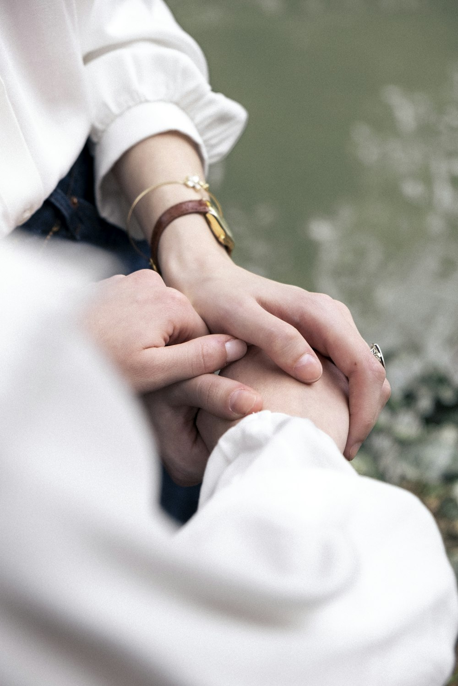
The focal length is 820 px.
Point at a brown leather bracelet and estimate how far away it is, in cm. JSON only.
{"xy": [170, 218], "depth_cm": 55.2}
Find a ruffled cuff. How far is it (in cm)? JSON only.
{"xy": [153, 112], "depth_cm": 56.4}
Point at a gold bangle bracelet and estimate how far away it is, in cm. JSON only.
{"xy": [187, 182], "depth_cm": 56.2}
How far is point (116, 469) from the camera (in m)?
0.322
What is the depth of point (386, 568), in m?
0.349
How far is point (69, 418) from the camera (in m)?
0.320
